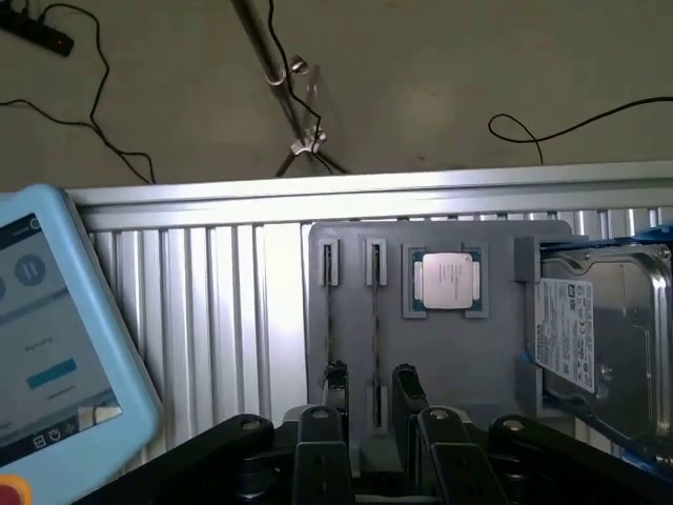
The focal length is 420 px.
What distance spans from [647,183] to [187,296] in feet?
1.249

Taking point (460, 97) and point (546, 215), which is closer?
point (546, 215)

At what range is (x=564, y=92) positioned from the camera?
1.135m

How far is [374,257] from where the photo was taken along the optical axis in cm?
30.9

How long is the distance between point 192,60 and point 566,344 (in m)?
1.243

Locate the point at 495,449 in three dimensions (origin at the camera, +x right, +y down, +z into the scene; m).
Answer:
(0.039, 0.047, 0.100)

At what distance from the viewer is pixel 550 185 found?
13.05 inches

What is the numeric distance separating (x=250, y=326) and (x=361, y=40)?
3.532ft

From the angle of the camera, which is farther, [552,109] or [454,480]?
[552,109]

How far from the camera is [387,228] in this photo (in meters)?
0.326

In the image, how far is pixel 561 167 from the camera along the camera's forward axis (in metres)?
0.330

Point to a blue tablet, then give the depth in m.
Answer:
[53, 336], 0.301 m

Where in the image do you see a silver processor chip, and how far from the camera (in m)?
[447,281], 0.311 m

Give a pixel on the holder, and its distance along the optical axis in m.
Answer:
(462,357), 0.320 m

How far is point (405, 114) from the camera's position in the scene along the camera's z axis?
114.8cm

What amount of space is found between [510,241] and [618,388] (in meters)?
0.142

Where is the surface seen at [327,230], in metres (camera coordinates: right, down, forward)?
(-0.007, -0.021, 0.329)

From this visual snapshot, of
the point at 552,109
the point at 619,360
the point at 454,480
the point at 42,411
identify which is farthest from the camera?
the point at 552,109

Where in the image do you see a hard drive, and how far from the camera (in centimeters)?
[600,336], 21.7 centimeters

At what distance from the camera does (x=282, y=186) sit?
0.335 meters

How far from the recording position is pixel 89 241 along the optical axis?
1.036ft
